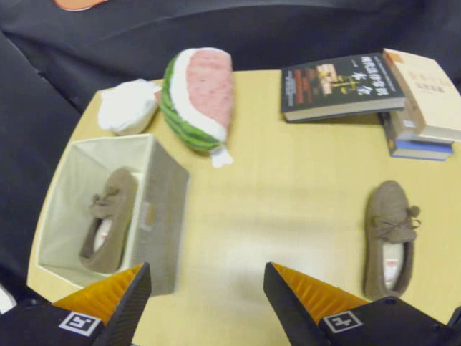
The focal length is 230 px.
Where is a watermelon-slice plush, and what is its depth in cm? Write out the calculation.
Pixel: (196, 97)
Endpoints: (160, 107), (233, 107)
Apparent span = 233 − 160 = 73 px
True span ≈ 14.2 cm
Distance from the camera = focal length × true span ÷ apparent span = 230 × 14.2 ÷ 73 = 44.7 cm
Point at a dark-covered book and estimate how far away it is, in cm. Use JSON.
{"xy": [342, 86], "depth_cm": 39.3}
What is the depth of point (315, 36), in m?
0.525
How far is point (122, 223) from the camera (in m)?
0.377
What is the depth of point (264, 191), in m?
0.417
